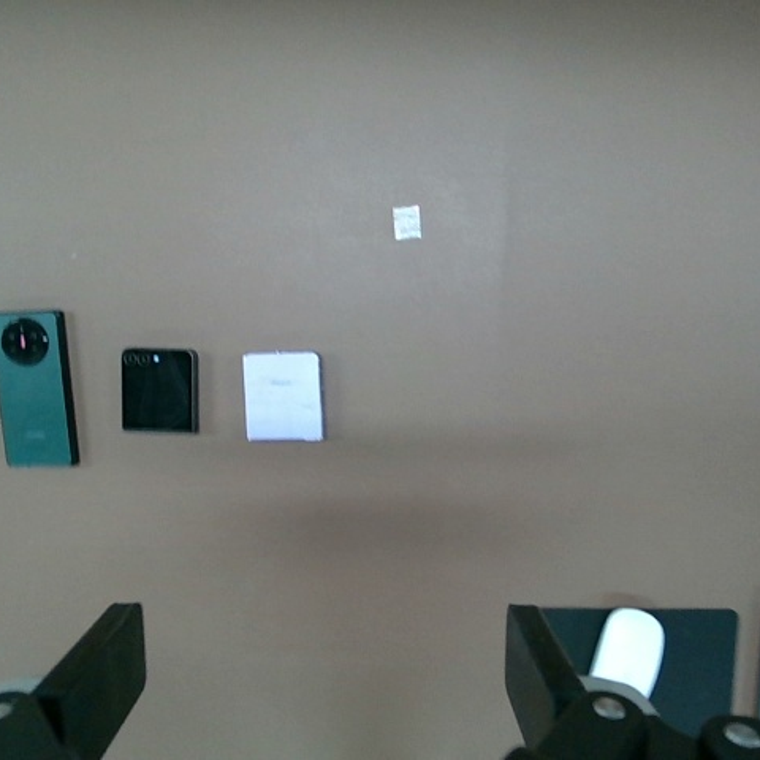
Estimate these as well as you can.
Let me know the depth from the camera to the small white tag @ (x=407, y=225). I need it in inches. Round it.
The small white tag @ (x=407, y=225) sits about 23 in away.
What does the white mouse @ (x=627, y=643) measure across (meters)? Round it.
My estimate is 0.06 m.
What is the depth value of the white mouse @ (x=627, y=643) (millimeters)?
Close to 607 mm.
